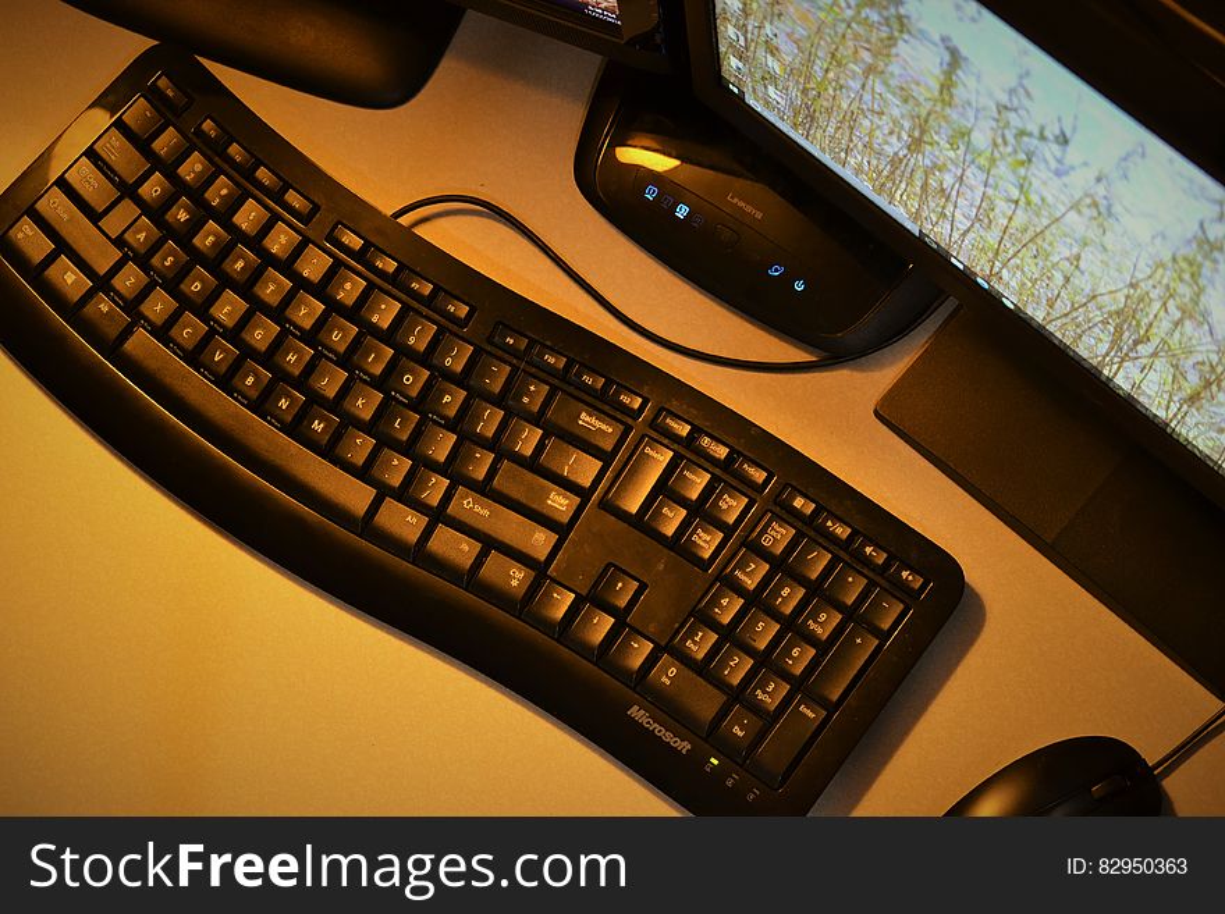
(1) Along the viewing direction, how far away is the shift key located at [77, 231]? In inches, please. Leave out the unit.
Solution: 34.2
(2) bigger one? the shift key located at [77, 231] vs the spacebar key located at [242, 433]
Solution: spacebar key
